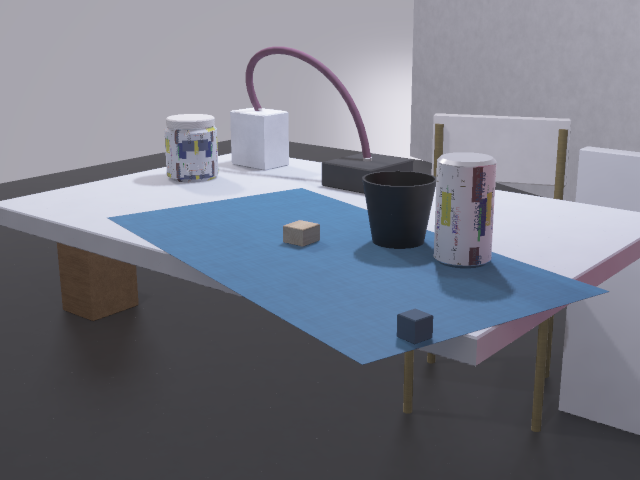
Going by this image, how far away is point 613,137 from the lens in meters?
4.743

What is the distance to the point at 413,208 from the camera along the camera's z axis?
40.87 inches

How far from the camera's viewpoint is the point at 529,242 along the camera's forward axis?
3.560 feet

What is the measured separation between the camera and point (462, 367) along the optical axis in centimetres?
295.0

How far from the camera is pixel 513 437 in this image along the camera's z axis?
2493 millimetres

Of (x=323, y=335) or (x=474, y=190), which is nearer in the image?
(x=323, y=335)

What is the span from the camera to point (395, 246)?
3.471 ft

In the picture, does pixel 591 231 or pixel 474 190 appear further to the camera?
pixel 591 231

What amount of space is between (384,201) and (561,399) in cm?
180.2

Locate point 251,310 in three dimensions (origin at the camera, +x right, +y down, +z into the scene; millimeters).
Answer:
(-273, 281, 3473)

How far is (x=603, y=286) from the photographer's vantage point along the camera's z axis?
246.7cm

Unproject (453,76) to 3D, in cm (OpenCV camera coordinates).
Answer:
(91.2, -111.7, 595.9)

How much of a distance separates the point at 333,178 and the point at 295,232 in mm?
320

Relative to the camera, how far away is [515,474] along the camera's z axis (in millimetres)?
2305

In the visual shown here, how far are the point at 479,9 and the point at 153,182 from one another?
15.108 ft

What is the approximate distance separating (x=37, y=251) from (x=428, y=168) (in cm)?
290.8

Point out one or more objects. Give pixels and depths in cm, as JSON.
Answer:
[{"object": "jar", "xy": [191, 148], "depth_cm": 140.1}, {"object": "cup", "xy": [399, 207], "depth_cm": 103.5}]
